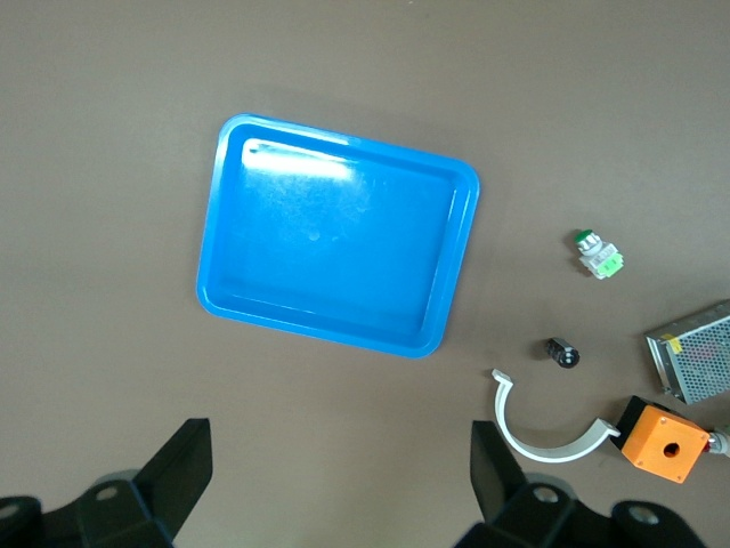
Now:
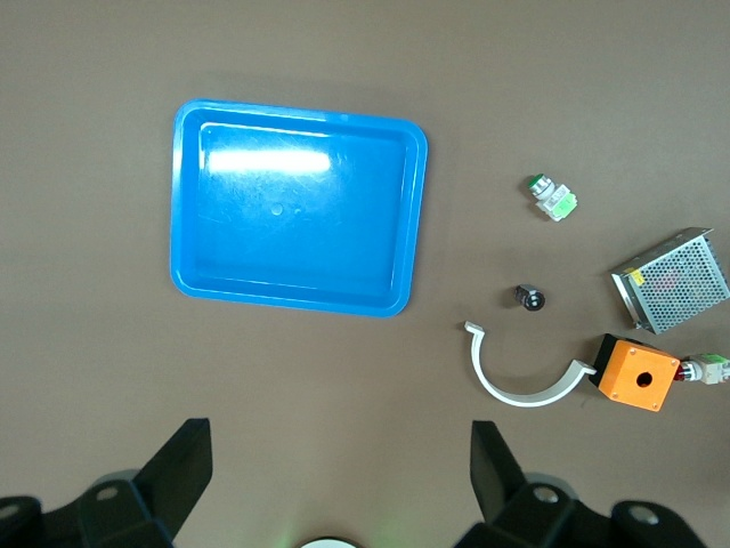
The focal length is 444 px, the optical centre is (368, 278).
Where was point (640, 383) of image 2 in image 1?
[667, 452]
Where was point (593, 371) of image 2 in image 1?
[617, 433]
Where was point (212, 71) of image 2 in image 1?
[264, 85]
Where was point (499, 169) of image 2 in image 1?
[546, 219]
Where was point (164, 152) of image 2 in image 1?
[204, 163]
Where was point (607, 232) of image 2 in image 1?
[647, 294]
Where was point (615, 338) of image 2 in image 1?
[643, 402]
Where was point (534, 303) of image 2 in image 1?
[568, 360]
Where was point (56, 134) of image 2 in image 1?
[92, 131]
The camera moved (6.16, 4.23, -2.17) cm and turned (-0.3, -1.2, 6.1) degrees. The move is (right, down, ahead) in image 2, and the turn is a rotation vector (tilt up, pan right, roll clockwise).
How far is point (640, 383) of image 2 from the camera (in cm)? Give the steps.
In image 1: (667, 452)
Lens distortion: small
With the camera's turn undone = (667, 452) rotated by (0.3, 1.2, -6.1) degrees = (697, 418)
Disparity in x = 697 - 640 = 57 px
Pixels from centre = 697 - 368 = 329 px
Depth = (focal length * move right - pixels from centre * move ahead) / disparity = (444 * 6.16 - 329 * (-2.17)) / 57 = (2735.04 - (-713.93)) / 57 = 3448.97 / 57 = 60.5 cm
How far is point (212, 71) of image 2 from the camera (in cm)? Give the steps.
In image 1: (264, 85)
Lens distortion: small
With the camera's turn undone = (264, 85) rotated by (0.3, 1.2, -6.1) degrees = (254, 95)
Disparity in x = 254 - 212 = 42 px
Pixels from centre = 254 - 368 = -114 px
Depth = (focal length * move right - pixels from centre * move ahead) / disparity = (444 * 6.16 - (-114) * (-2.17)) / 42 = (2735.04 - 247.38) / 42 = 2487.66 / 42 = 59.2 cm
